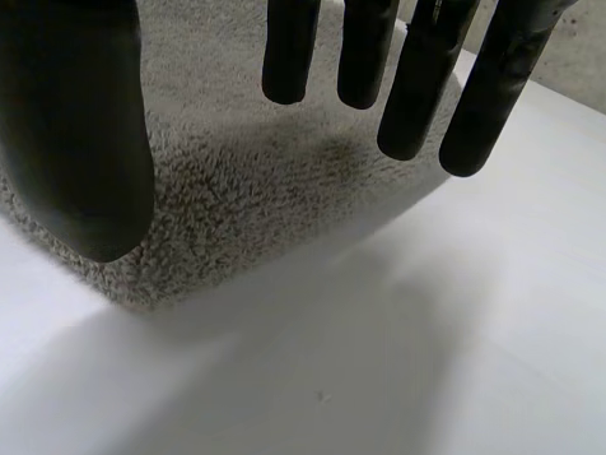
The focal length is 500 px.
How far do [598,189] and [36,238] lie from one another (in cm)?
34.6

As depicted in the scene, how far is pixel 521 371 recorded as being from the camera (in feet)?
0.550

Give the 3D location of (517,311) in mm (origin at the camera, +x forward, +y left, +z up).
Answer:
(195, -82, -32)

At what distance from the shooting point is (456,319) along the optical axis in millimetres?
179

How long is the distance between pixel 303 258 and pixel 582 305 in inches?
4.86

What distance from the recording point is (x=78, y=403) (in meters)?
0.112

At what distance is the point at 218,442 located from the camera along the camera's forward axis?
0.116 meters

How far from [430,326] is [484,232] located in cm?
8.4

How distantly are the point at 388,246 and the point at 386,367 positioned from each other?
0.063 metres

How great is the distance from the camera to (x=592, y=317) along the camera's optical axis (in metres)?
0.207

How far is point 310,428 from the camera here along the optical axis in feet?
0.414

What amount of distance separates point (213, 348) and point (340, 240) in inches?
3.01

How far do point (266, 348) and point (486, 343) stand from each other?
8.0 centimetres

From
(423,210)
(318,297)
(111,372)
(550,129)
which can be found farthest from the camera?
(550,129)

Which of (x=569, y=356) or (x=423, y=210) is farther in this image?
(x=423, y=210)

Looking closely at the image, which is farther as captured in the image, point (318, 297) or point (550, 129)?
point (550, 129)

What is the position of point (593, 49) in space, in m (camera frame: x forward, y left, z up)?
(0.586, -0.339, 0.208)

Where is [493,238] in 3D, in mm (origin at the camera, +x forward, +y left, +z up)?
(235, -88, -5)

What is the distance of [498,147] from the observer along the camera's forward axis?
350mm

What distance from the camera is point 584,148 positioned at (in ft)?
1.397

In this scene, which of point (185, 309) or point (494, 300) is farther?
point (494, 300)

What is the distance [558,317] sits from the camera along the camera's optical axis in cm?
19.9

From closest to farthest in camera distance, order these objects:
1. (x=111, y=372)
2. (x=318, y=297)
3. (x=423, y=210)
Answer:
(x=111, y=372) → (x=318, y=297) → (x=423, y=210)
